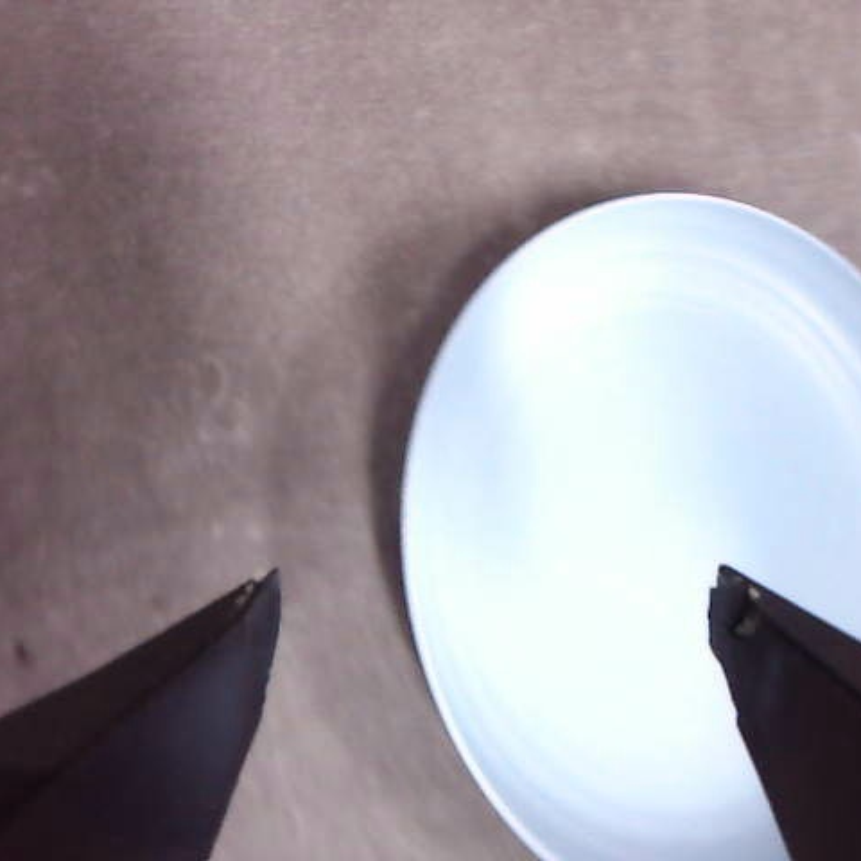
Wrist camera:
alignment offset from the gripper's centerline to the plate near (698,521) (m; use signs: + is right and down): 0.063, 0.046
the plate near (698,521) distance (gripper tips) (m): 0.150
